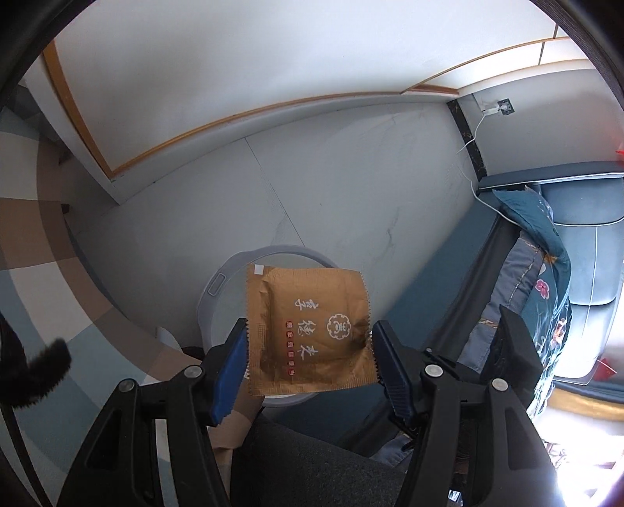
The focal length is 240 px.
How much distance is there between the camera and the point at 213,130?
32.5cm

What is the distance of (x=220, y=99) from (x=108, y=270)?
1.133ft

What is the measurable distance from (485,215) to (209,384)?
100.9cm

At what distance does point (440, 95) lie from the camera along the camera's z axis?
2.508ft

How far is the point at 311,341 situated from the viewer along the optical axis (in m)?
0.111

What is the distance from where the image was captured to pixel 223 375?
0.246 ft

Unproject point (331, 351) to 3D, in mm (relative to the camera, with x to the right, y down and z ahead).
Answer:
(10, 41, 109)

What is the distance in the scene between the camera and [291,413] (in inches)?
17.80

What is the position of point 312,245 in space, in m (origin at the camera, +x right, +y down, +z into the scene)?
(0.004, -0.047, 0.538)

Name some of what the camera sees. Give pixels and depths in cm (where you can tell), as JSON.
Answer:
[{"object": "floral cushion", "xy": [546, 293]}, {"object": "wall socket", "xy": [503, 105]}, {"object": "brown foil wrapper", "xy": [308, 351], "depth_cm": 10.9}, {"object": "round white bin", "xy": [218, 285], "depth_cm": 22.6}]

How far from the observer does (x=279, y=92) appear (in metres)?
0.319

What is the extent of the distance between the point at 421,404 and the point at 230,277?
0.207 metres

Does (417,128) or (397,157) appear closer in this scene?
(397,157)

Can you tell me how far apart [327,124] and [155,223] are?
478 mm

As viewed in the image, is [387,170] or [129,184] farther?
[387,170]

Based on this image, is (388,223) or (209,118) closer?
(209,118)

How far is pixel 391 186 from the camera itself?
674mm

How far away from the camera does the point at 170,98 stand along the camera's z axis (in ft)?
0.603
